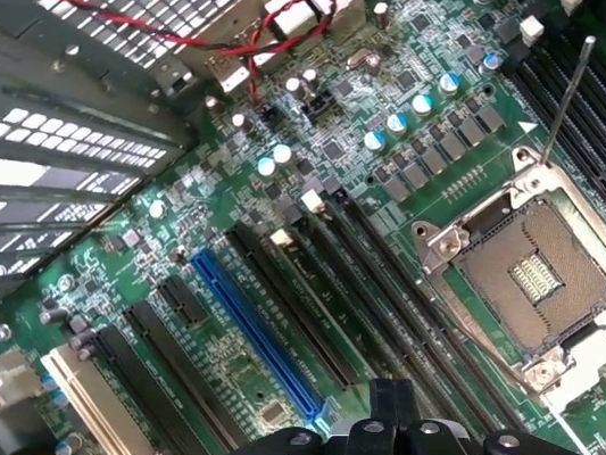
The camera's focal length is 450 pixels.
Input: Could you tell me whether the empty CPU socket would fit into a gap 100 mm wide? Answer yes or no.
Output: Yes
